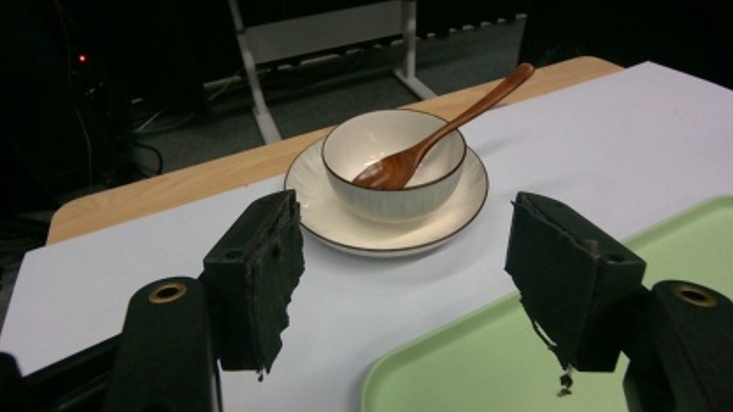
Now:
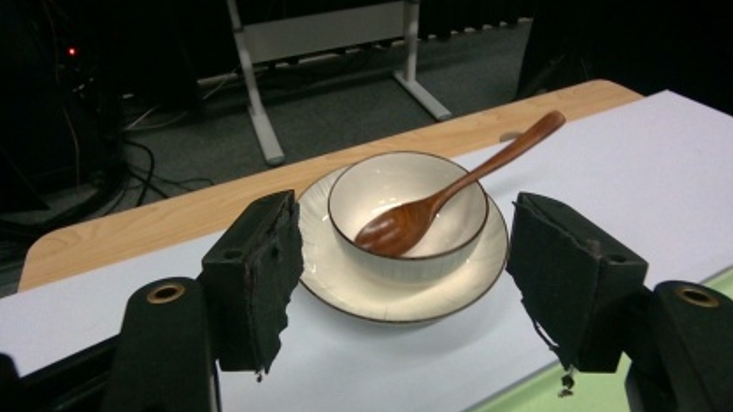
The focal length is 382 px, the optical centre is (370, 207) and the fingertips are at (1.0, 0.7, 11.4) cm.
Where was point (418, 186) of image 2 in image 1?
[404, 140]
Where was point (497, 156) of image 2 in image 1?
[474, 106]
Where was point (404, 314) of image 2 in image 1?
[394, 245]
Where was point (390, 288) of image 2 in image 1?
[380, 226]
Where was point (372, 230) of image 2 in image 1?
[364, 177]
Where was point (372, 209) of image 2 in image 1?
[364, 163]
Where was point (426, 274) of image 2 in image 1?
[411, 206]
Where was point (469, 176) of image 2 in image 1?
[449, 125]
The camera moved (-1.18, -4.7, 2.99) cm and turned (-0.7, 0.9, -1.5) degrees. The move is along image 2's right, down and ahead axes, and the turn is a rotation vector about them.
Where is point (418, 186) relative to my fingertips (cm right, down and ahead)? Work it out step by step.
Match in image 1: (404, 140)
Lens distortion: small
Without the rotation = (404, 140) rotated by (0.7, -0.9, 1.5) degrees = (400, 136)
Parallax in y = 136 - 186 = -50 px
Pixels from centre = 136 - 207 = -71 px
Depth = (focal length * move down - pixels from centre * move ahead) / parallax = (382 * (-4.7) - (-71) * 2.99) / (-50) = (-1795.4 - (-212.29)) / (-50) = -1583.11 / (-50) = 31.7 cm
Right of the camera = (x - centre x) * depth / focal length = (418 - 370) * 31.7 / 382 = 4.0 cm
Down from the camera = (y - centre y) * depth / focal length = (186 - 207) * 31.7 / 382 = -1.7 cm
Offset = (right, down, depth) - fingertips = (4.0, -1.7, 31.7) - (1.0, 0.7, 11.4) = (3.0, -2.4, 20.3) cm
Between the fingers? no
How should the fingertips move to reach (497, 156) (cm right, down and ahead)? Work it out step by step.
Match in image 1: (474, 106)
Lens distortion: small
Without the rotation = (474, 106) rotated by (0.7, -0.9, 1.5) degrees = (471, 104)
Parallax in y = 104 - 156 = -52 px
Pixels from centre = 104 - 207 = -103 px
Depth = (focal length * move down - pixels from centre * move ahead) / parallax = (382 * (-4.7) - (-103) * 2.99) / (-52) = (-1795.4 - (-307.97)) / (-52) = -1487.43 / (-52) = 28.6 cm
Right of the camera = (x - centre x) * depth / focal length = (497 - 370) * 28.6 / 382 = 9.5 cm
Down from the camera = (y - centre y) * depth / focal length = (156 - 207) * 28.6 / 382 = -3.8 cm
Offset = (right, down, depth) - fingertips = (9.5, -3.8, 28.6) - (1.0, 0.7, 11.4) = (8.5, -4.5, 17.2) cm
Between the fingers? no
